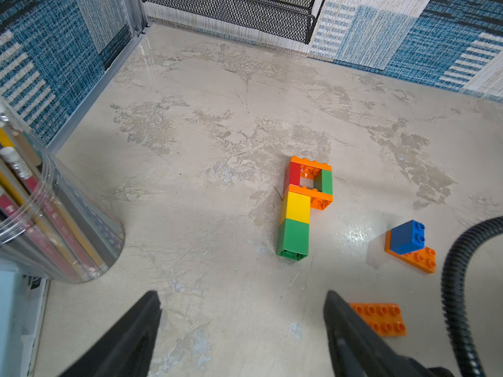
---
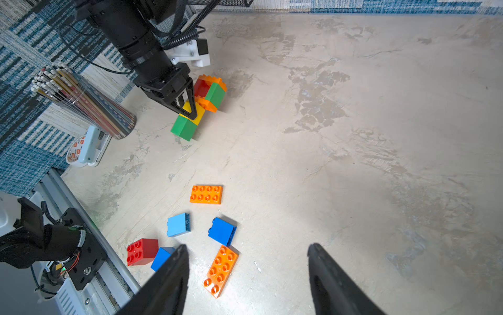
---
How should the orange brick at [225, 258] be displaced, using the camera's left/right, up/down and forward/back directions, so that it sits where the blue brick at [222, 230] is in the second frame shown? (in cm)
left by 0.8, up by 3.7, forward by 1.5
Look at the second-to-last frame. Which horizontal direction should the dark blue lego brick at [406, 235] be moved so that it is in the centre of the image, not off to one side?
left
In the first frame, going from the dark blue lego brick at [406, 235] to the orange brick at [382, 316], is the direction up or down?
down
